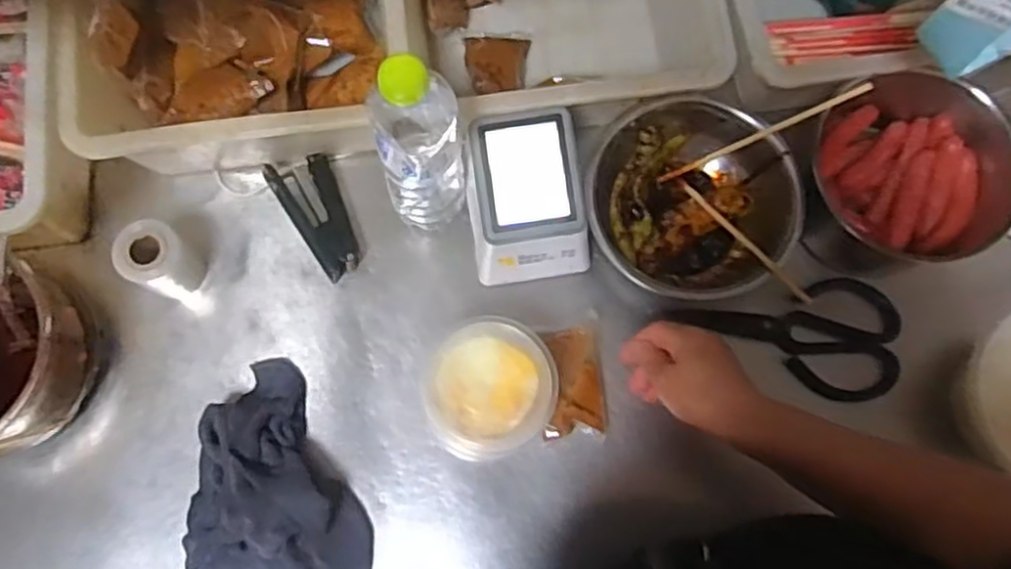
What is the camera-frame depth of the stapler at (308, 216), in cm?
64.9
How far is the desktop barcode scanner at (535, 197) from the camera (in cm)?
62.4
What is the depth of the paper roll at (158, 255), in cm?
62.8
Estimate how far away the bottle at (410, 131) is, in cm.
56.4
